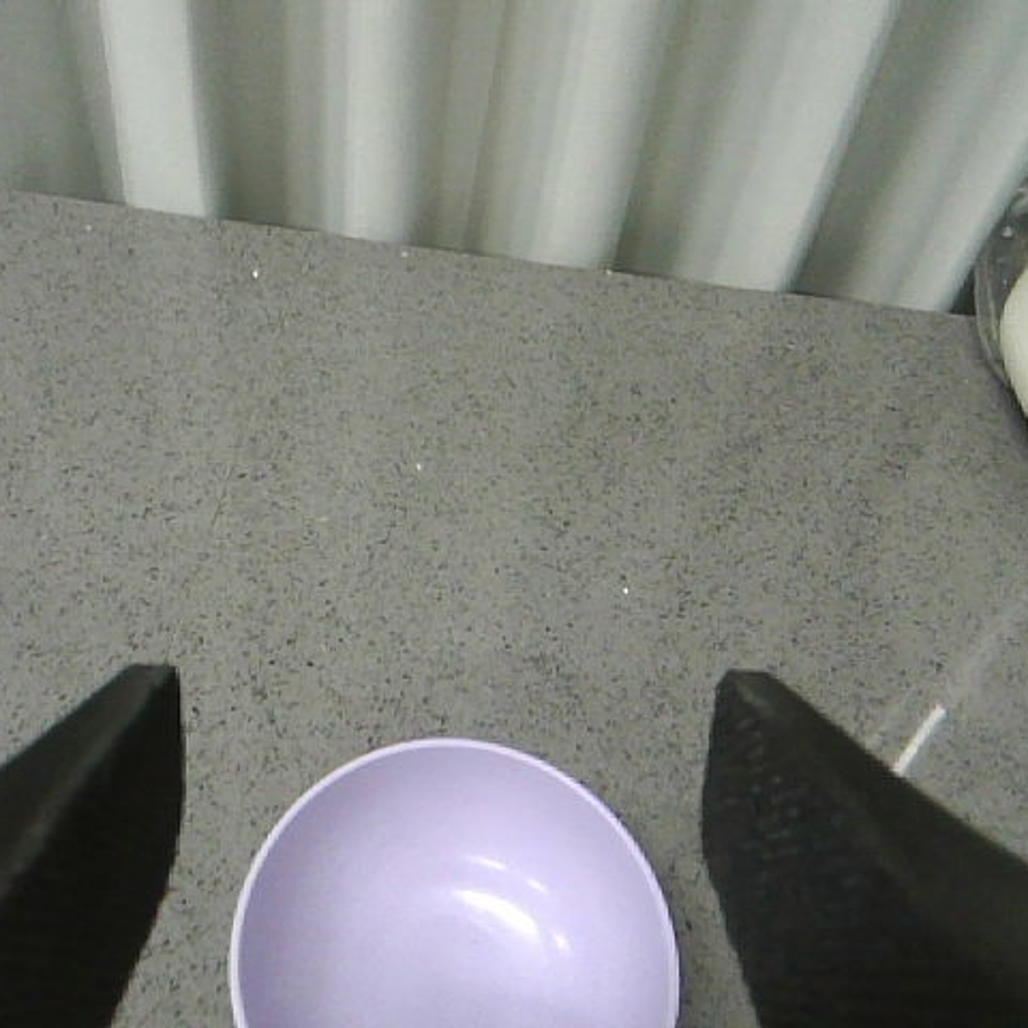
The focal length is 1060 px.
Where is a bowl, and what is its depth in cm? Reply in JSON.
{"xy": [446, 883], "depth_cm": 36.8}
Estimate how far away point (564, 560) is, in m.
0.50
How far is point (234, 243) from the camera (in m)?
0.66
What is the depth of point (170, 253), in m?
0.64
